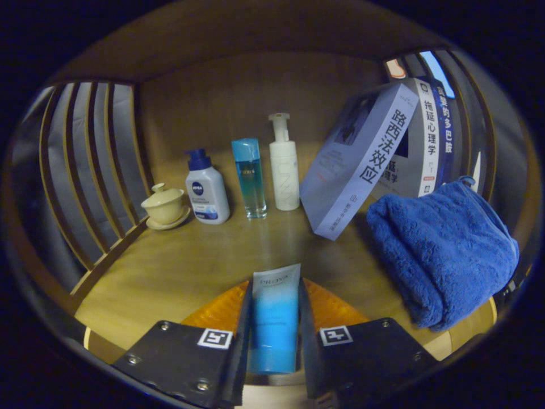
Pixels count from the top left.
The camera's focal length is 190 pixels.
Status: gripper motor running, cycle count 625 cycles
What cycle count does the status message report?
625 cycles
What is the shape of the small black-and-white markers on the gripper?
Square
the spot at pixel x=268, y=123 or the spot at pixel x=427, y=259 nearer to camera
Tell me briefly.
The spot at pixel x=427, y=259 sits closer.
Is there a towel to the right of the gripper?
Yes, a towel lies to the right of the gripper.
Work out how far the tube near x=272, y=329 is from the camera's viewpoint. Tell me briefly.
It's about 9.2 centimetres away.
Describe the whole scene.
A gripper holds a tube inside a wooden shelf or cabinet with slatted sides. Behind it stand a lidded cup, several bottles and some books with Chinese titles. A crumpled cloth lies on the right.
